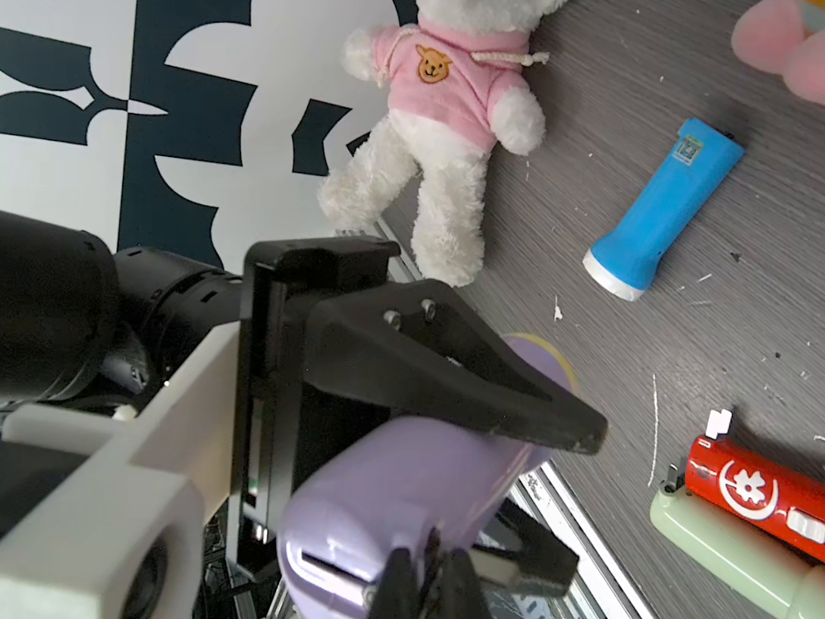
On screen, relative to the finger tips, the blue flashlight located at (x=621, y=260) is higher.
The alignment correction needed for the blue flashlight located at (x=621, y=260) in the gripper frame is 0.122 m right and 0.057 m down.
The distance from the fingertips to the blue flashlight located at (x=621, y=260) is 0.292 m.
